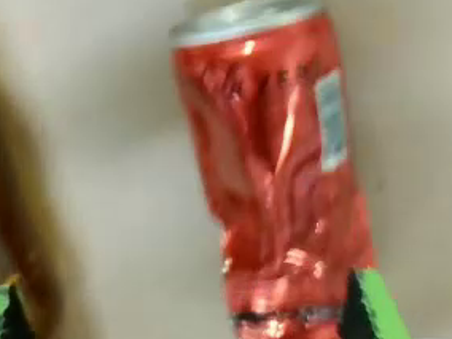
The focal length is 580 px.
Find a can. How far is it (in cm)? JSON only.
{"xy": [258, 59], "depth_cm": 16.4}
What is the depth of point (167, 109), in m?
0.22
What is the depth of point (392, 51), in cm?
20.2
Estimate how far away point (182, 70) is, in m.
0.18
